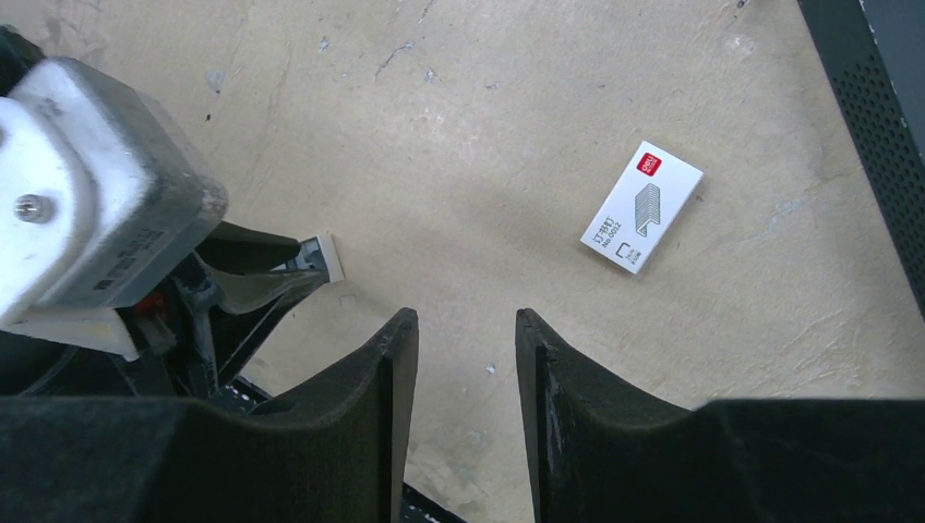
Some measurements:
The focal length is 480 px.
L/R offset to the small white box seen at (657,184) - right 0.085 m
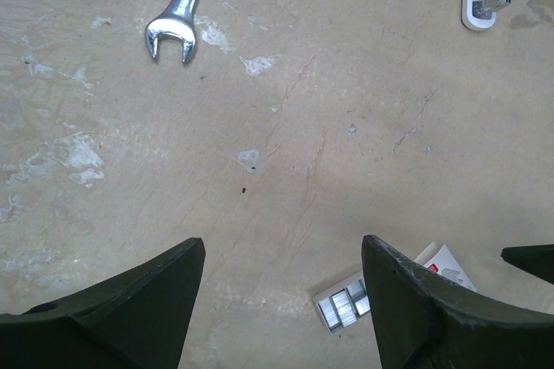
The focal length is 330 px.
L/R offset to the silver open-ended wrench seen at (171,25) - left 0.080 m
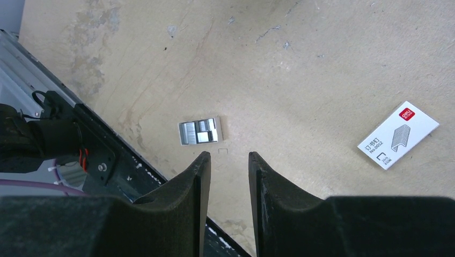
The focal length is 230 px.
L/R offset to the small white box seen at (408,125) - right 0.148 m
